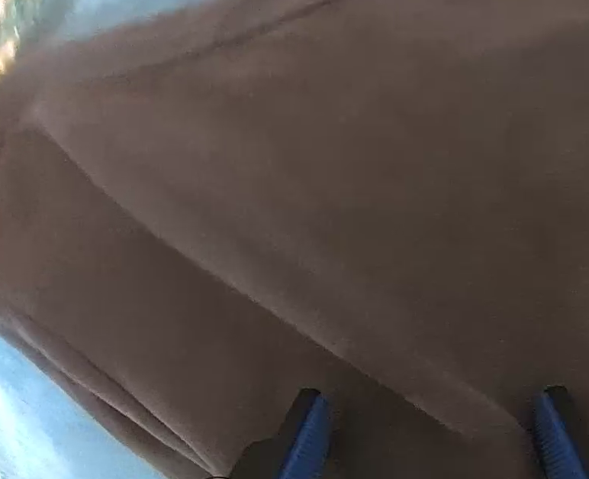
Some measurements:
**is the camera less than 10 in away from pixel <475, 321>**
yes

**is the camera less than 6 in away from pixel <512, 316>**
yes

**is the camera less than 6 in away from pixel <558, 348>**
yes

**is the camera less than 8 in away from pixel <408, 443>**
yes

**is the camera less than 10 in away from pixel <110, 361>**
yes

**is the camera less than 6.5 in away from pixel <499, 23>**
yes

